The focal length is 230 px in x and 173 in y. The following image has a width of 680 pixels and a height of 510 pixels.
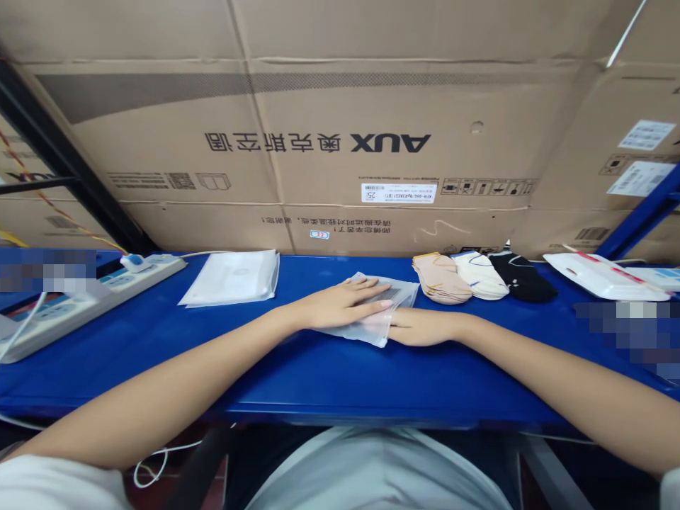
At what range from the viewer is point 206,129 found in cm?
41.8

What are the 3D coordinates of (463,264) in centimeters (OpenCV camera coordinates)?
(27.9, 2.8, 48.2)

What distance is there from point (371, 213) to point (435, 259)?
0.199 meters

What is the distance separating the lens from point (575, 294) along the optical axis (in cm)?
37.4

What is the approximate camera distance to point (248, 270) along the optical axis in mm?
513

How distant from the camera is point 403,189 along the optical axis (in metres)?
0.432

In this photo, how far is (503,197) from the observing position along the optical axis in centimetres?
41.3

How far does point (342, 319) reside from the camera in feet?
1.013

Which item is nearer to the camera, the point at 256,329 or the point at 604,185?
the point at 256,329

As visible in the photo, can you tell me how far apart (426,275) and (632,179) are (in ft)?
1.523

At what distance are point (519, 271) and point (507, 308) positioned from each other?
12.6 centimetres

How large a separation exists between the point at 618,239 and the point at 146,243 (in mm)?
1148

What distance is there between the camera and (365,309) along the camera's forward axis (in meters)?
0.313

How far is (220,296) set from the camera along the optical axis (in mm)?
449

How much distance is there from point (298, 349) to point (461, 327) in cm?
23.0

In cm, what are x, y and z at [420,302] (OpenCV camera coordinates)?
(14.9, 11.6, 40.0)

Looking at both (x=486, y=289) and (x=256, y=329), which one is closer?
(x=256, y=329)

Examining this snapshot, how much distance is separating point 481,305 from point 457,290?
74mm

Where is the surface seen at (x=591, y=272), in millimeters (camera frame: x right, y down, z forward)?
(504, 47, 398)

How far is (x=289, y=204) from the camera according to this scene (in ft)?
1.653
